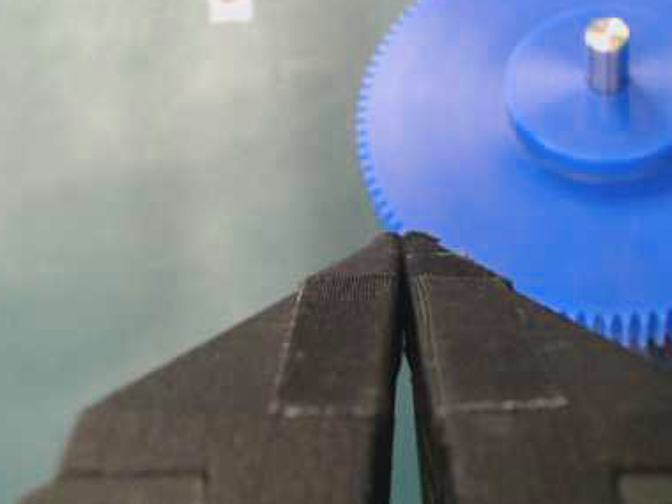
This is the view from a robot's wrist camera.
Of the spot at pixel x=381, y=333 and the spot at pixel x=91, y=76, which lies nearer to the camera?
Answer: The spot at pixel x=381, y=333.
Camera distance of the spot at pixel x=250, y=168?
Answer: 41.0cm.
Any idea how far the spot at pixel x=84, y=490 is from the spot at pixel x=91, y=76?
Answer: 38.6cm.
Is it the case that the spot at pixel x=177, y=200 is closer to the camera than the spot at pixel x=84, y=490? Yes or no?
Answer: No.
What's the distance to the spot at pixel x=84, y=128 from the camera position?
Answer: 43.8cm.
How far apart, point to point, are the spot at pixel x=381, y=333 and the spot at pixel x=250, y=168?
Answer: 29.7cm.
So how far away from us is the spot at pixel x=301, y=345 in this picture?
Answer: 11.2cm.
Distance from the spot at pixel x=301, y=345 to the spot at pixel x=177, y=200?
Answer: 30.3cm.
